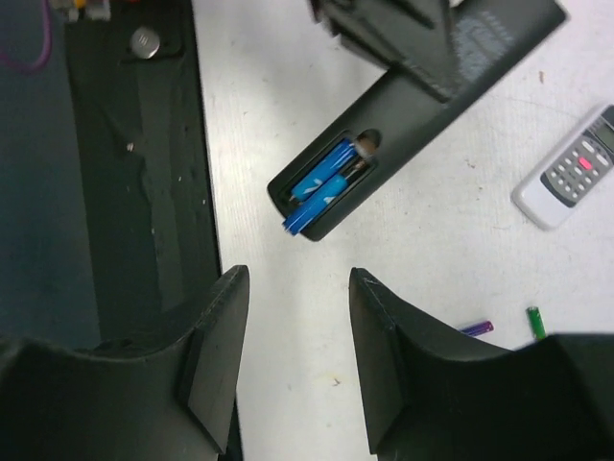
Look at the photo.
Suppose the white remote doesn't move. Would the blue battery at (x=317, y=204) have to travel farther from the camera or closer to the camera to reach it? Farther.
Which way should the gripper move sideways to line up with the white remote, left or right? Right.
The spot occupied by the white remote at (x=563, y=178) is where the thin green cylindrical battery at (x=533, y=314) needs to end up; what move in the camera's left/right, up/down and forward/back directions gets it there? I need it in metres. Right 0.02 m; up 0.14 m; back 0.01 m.
Taking the blue battery at (x=317, y=204) as the starting point, is the thin green cylindrical battery at (x=533, y=314) up or down in the frame? Down.
Seen from the wrist camera, is moving the thin green cylindrical battery at (x=533, y=314) toward the blue battery at (x=317, y=204) a move to the right or to the left? Left.
